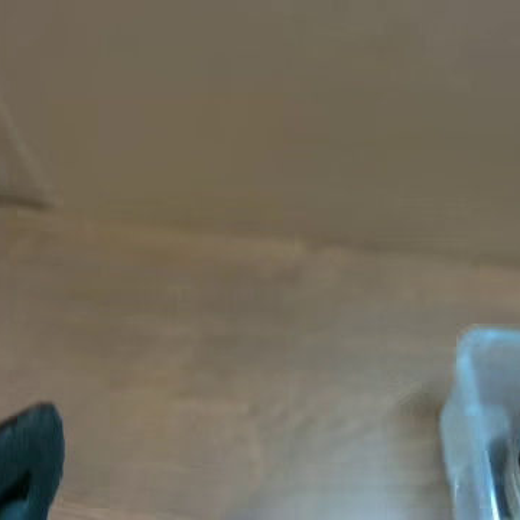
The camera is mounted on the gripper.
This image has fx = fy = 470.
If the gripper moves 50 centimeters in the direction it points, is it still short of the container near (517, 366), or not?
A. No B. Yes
A
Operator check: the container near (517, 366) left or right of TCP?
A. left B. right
B
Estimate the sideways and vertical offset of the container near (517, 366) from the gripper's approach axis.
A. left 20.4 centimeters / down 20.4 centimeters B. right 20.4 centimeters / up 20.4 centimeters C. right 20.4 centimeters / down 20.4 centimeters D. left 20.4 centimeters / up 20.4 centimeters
C
